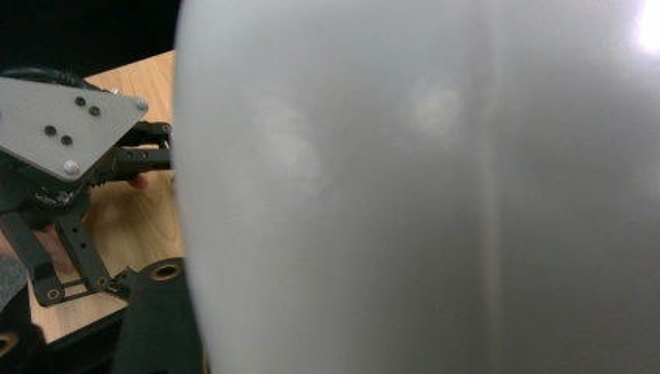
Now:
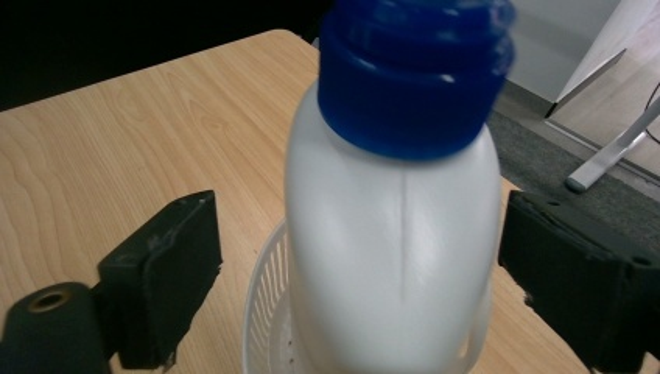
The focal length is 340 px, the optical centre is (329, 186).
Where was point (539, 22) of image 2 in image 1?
out of view
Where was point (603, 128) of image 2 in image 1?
out of view
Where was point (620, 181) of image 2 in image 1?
out of view
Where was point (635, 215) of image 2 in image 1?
out of view
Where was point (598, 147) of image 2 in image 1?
out of view
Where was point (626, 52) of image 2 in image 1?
out of view
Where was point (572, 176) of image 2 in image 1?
out of view
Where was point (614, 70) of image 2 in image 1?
out of view
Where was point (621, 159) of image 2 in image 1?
out of view
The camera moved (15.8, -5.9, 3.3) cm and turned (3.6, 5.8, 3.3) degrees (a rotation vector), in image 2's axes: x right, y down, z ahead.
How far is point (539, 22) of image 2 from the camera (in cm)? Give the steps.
Match in image 1: out of view, so can't triangulate
Depth by eye ≈ 120.2 cm
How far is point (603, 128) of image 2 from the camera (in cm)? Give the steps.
Match in image 1: out of view, so can't triangulate
Depth by eye ≈ 130.6 cm
